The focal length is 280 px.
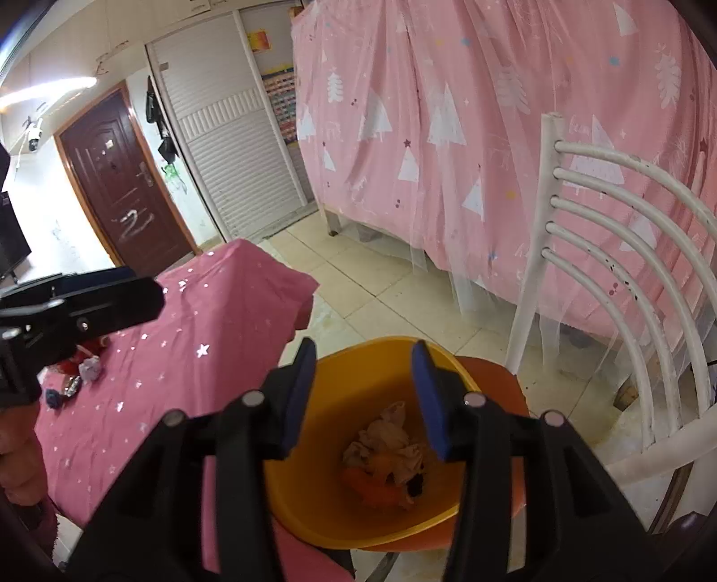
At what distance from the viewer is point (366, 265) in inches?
60.99

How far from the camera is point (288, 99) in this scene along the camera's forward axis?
184.2cm

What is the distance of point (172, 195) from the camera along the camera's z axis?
2.07m

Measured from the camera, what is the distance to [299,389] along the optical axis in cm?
8.7

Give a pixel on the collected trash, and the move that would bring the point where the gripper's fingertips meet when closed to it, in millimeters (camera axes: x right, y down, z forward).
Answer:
[385,452], offset (31, 223, 231)

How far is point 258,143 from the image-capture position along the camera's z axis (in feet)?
6.07

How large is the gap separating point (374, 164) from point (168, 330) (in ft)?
3.66

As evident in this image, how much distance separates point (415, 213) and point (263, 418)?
106.4 cm

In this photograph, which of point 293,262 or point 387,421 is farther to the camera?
point 293,262

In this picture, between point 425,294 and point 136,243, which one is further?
point 136,243

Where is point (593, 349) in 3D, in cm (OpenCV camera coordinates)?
(83.1, 24.6, 71.9)

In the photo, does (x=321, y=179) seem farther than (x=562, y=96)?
Yes

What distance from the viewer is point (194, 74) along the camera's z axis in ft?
4.24

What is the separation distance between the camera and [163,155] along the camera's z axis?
1.51 m

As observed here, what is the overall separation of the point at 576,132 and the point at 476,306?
0.73 metres

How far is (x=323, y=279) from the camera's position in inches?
61.26

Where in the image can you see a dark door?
(121,188)

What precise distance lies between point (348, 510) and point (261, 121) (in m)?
2.30

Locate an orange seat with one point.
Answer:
[497,385]

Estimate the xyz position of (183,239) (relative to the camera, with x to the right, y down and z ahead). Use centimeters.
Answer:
(-182.3, -43.0, 234.7)
